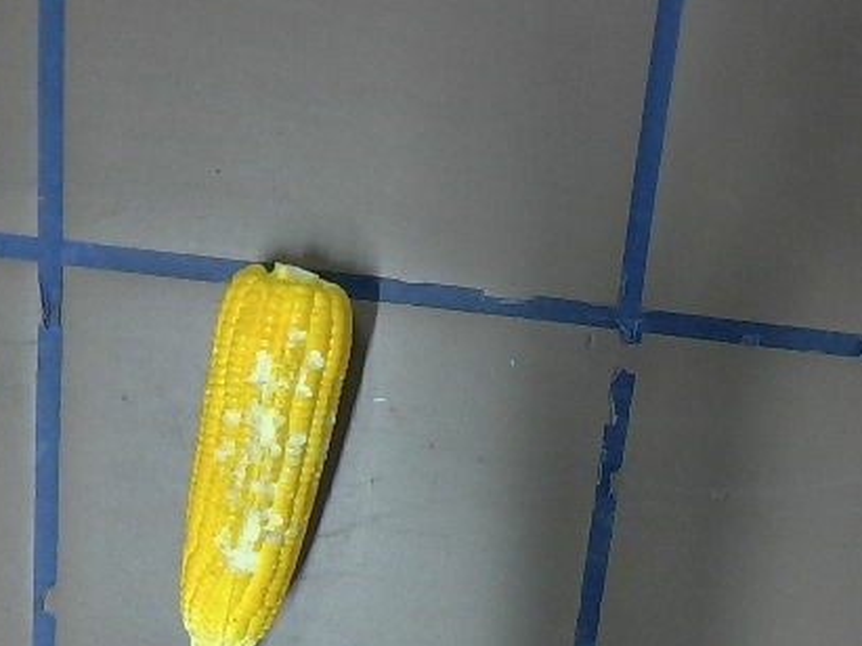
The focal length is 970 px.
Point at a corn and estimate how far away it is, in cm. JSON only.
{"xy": [282, 328], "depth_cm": 35.7}
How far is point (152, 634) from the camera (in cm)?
43.2
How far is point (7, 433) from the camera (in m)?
0.41
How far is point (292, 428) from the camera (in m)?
0.37
